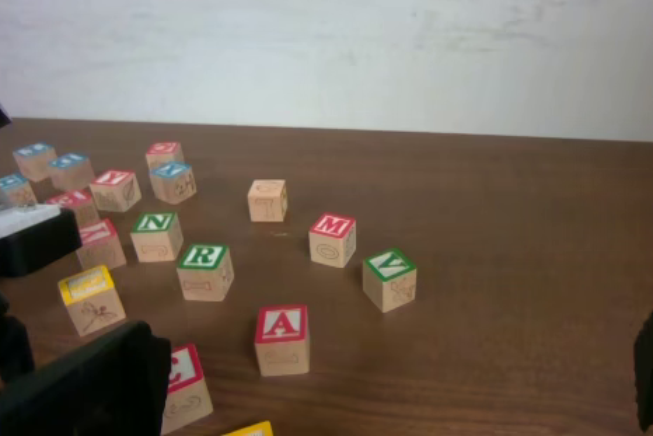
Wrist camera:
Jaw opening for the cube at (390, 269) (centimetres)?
Close to 4.2 cm.
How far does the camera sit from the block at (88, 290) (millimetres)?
Estimated at 307 mm.
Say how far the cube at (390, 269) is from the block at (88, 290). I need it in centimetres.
Just about 20.7 cm.
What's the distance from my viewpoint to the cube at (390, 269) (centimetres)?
Maybe 32.9 cm.
